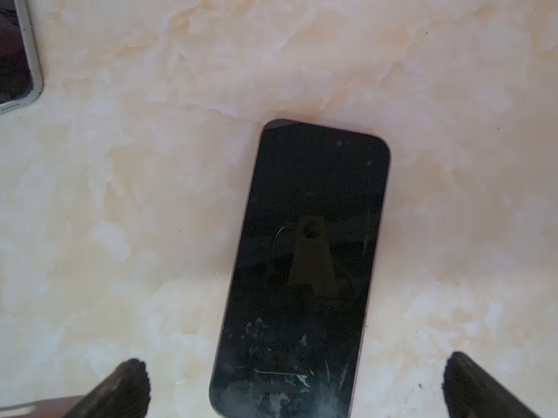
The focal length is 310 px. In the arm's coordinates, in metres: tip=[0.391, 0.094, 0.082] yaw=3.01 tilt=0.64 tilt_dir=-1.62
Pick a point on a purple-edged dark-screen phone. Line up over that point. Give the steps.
Purple-edged dark-screen phone: pixel (300, 278)
Spot straight below the gripper: (299, 325)
Offset right in the image: about 0.001 m
Offset up in the image: about 0.022 m
Image right, in the arm's axes = (cos(yaw), sin(yaw)) = (cos(3.01), sin(3.01)) = (-0.991, 0.131)
Image up, in the arm's axes = (-sin(yaw), cos(yaw)) = (-0.131, -0.991)
Move = offset right * image right + offset up * image up = 0.001 * (-0.991, 0.131) + 0.022 * (-0.131, -0.991) = (-0.004, -0.022) m
Target = tip + move = (0.391, 0.094) + (-0.004, -0.022) = (0.387, 0.072) m
Distance to move = sqrt((-0.004)^2 + (-0.022)^2) = 0.022 m
Lined up before the move (within 0.02 m)? 0.022 >= 0.02, so no
